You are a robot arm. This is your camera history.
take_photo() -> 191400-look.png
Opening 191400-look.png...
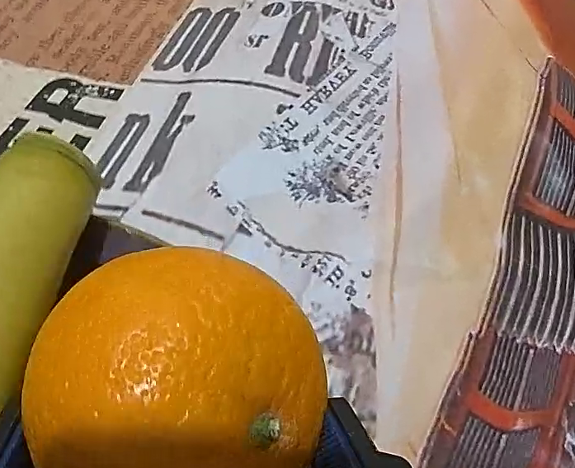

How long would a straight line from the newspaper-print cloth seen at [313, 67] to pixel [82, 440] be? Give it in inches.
7.5 inches.
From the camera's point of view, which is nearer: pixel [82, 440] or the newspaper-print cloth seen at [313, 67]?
Pixel [82, 440].
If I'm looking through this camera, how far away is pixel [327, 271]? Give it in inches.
6.6 inches.
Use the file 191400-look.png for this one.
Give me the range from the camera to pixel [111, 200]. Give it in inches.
7.1 inches.
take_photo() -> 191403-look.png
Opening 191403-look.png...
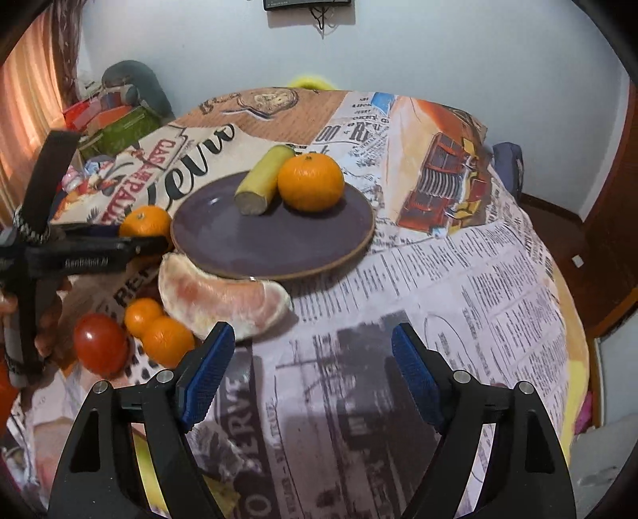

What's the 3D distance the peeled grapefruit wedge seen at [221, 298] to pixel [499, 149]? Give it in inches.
54.3 inches.
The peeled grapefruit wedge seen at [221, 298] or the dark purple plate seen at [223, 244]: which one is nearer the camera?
The peeled grapefruit wedge.
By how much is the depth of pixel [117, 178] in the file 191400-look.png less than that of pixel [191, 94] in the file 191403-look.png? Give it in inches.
34.2 inches.
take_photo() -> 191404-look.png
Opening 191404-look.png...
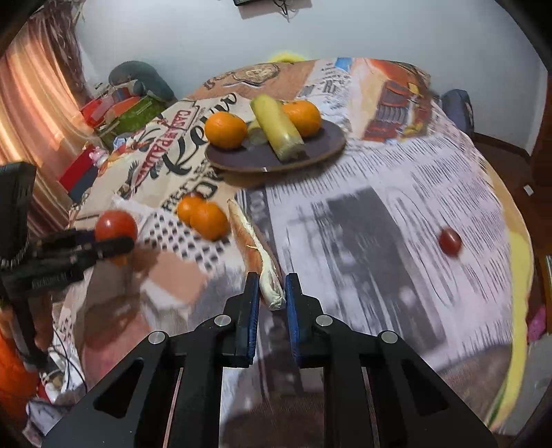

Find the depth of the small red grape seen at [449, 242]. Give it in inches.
5.2 inches.
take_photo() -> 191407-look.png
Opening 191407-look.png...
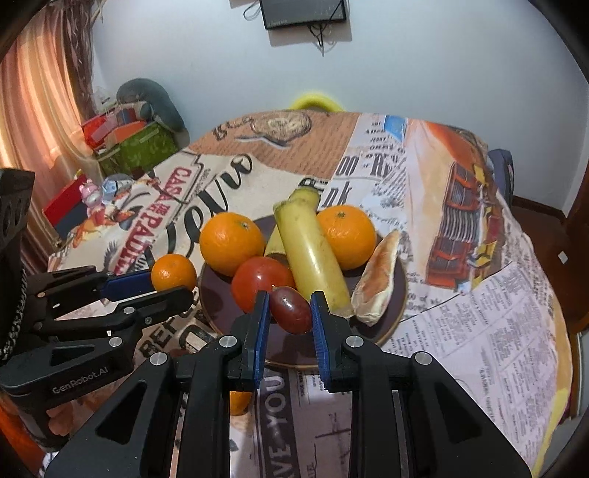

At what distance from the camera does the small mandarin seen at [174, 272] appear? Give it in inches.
5.6 inches.
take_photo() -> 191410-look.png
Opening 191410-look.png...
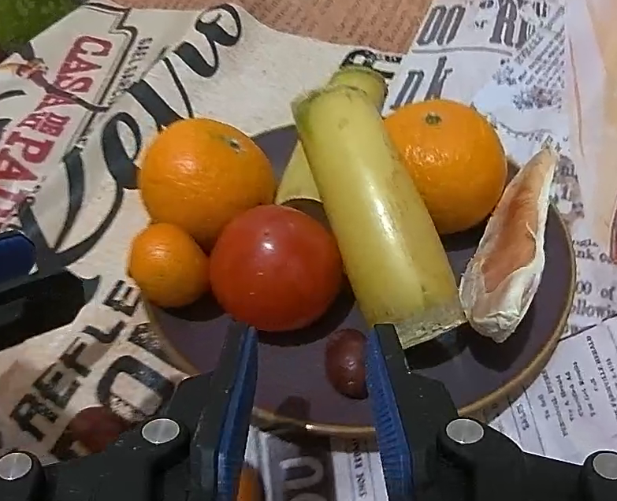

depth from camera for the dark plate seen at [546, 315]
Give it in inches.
6.7 inches.
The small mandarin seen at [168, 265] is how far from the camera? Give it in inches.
6.9 inches.
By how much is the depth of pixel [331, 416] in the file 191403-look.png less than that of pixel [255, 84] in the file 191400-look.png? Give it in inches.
3.6 inches.
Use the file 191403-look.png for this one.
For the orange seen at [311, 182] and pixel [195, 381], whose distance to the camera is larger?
The orange seen at [311, 182].
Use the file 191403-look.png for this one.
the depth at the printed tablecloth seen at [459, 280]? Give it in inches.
7.0 inches.
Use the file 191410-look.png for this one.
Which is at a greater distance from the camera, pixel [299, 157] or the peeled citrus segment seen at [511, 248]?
Pixel [299, 157].
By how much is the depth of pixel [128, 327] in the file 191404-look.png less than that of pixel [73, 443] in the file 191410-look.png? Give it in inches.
1.2 inches.
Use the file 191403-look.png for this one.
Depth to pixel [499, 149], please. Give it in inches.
34.4 inches.
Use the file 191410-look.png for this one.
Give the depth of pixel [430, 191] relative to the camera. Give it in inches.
7.8 inches.
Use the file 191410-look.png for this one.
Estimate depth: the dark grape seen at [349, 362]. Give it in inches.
6.4 inches.
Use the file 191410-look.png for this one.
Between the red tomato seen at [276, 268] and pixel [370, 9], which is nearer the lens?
The red tomato seen at [276, 268].
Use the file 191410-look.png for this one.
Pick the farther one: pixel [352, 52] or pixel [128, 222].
Pixel [352, 52].
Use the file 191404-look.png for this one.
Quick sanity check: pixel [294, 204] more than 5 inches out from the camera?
Yes.
